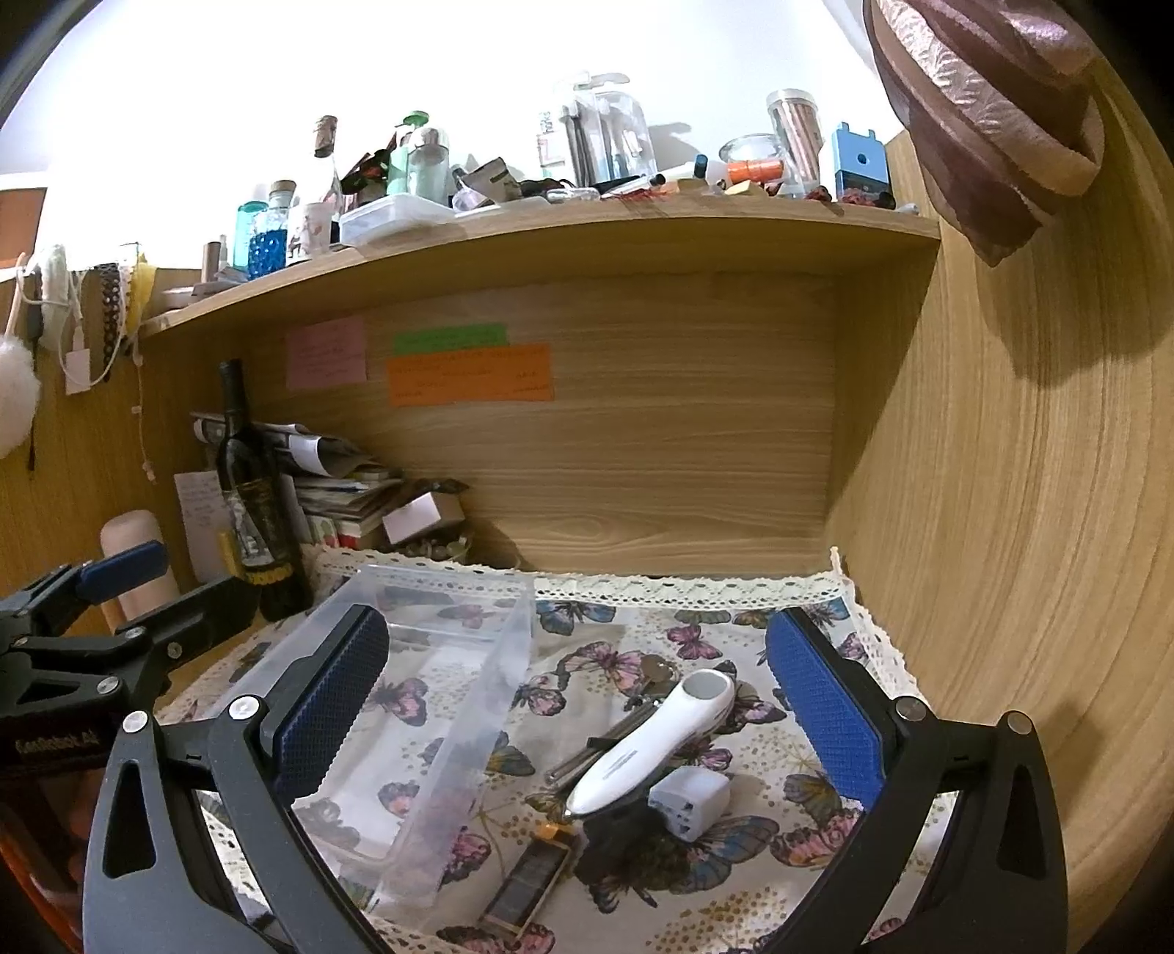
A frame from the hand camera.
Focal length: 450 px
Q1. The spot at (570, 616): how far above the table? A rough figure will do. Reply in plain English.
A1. Its height is 0 inches.

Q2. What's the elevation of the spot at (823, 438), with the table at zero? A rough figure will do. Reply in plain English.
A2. It's 6 inches up.

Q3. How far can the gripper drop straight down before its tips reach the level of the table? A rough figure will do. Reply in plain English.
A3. I'd estimate 7 inches.

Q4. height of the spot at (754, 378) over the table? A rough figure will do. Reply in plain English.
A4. It's 9 inches up.

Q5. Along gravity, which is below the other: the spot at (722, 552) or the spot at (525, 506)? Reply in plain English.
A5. It's the spot at (722, 552).

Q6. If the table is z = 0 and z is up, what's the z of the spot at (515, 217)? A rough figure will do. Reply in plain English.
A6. Its height is 13 inches.

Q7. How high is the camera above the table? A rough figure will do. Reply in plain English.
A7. It's 10 inches up.

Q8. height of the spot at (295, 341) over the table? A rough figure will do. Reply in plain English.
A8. It's 12 inches up.

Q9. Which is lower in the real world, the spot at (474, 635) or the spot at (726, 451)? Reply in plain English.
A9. It's the spot at (474, 635).

